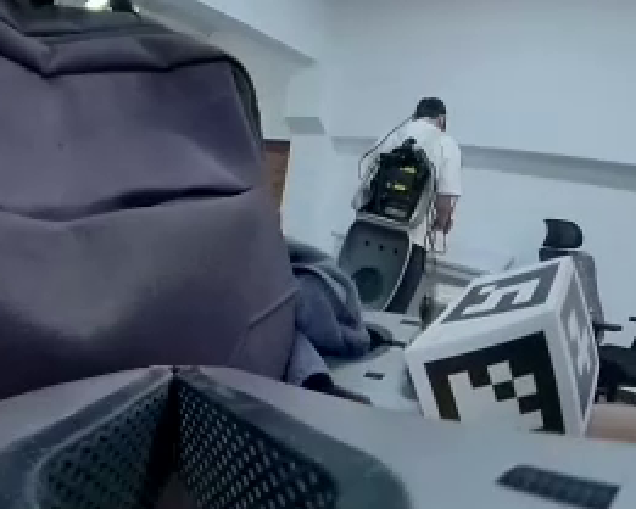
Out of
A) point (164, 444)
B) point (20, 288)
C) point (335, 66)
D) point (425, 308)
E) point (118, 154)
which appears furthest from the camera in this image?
point (335, 66)

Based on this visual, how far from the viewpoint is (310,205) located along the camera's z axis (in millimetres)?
3669

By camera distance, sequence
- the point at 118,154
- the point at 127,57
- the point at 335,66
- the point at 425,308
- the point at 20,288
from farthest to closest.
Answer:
1. the point at 335,66
2. the point at 425,308
3. the point at 127,57
4. the point at 118,154
5. the point at 20,288

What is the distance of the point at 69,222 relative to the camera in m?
0.10

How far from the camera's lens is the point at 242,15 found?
2.35 m

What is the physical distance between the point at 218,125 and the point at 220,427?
164 mm

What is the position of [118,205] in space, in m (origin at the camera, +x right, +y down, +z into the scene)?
(-0.075, -0.017, 0.125)

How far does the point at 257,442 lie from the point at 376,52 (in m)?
3.52

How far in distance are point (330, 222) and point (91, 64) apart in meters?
3.44

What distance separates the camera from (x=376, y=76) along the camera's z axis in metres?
3.11

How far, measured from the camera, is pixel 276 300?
191mm

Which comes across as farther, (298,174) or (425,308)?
(298,174)

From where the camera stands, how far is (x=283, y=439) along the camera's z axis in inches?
3.13

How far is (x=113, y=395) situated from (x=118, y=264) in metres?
0.04

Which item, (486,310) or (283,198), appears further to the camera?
(283,198)

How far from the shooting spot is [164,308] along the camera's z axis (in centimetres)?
12.1

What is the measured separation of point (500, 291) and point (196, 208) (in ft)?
0.53

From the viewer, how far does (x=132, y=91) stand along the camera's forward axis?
0.558 feet

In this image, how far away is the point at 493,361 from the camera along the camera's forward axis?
0.16 meters

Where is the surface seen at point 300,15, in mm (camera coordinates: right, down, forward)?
(-20, -2050, 2876)

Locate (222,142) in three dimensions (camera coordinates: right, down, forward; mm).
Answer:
(-51, -63, 197)

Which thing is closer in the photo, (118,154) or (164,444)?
(164,444)

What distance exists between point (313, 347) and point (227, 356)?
0.307 ft
